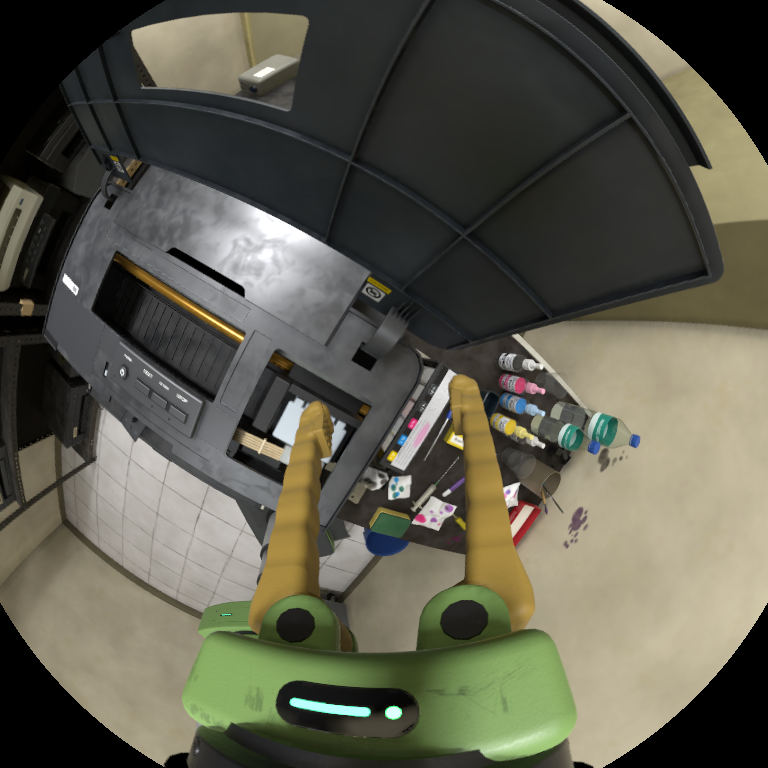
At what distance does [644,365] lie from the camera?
0.625 metres

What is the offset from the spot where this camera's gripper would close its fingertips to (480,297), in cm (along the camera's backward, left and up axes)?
(-3.9, -8.0, 9.0)

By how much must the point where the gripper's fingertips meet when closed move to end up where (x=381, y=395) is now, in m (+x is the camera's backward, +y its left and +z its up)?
(-0.206, 0.007, -0.002)

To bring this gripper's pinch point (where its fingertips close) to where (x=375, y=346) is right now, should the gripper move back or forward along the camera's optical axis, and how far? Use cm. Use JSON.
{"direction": "forward", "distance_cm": 15.2}

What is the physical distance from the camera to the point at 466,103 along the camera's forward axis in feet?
0.231

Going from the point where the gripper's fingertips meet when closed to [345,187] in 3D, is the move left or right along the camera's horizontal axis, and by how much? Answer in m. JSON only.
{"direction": "left", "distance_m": 0.032}

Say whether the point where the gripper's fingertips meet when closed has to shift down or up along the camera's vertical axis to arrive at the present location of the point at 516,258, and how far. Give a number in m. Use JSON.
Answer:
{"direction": "up", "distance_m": 0.100}

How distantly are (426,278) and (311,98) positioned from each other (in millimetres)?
176

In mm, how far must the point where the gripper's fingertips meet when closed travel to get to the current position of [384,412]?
212

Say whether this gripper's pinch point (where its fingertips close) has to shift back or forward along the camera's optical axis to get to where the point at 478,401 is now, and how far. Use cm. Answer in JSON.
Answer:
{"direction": "back", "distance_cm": 4.1}

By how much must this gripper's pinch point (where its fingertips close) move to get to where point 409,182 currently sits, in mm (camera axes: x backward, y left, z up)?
(38, -13, 143)

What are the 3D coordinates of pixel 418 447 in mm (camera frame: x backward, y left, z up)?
(-500, -66, -122)

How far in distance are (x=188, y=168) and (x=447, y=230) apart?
0.296 metres

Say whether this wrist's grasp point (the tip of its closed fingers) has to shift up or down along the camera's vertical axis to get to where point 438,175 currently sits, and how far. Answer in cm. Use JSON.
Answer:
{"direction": "up", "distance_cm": 13.8}

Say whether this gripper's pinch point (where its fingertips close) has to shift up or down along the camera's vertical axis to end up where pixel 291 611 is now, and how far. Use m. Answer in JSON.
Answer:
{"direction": "down", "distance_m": 0.036}

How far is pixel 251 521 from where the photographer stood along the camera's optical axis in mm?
1144

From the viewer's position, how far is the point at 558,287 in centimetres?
15.2

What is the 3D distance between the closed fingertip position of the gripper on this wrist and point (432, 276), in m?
0.125

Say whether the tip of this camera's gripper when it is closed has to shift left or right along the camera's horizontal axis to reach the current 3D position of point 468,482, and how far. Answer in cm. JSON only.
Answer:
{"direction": "right", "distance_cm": 2.4}

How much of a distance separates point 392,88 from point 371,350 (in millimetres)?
282
